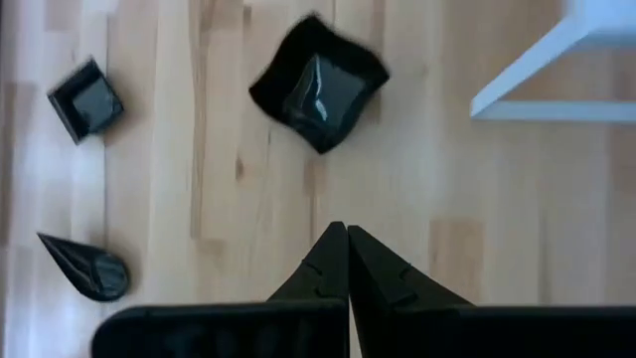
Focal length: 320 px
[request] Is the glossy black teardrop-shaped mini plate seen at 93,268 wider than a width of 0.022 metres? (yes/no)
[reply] Yes
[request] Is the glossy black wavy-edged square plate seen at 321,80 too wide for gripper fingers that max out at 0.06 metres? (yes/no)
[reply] Yes
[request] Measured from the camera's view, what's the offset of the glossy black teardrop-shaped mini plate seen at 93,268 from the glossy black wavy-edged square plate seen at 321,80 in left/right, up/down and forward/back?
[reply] Left: 0.219 metres, down: 0.175 metres, forward: 0.020 metres
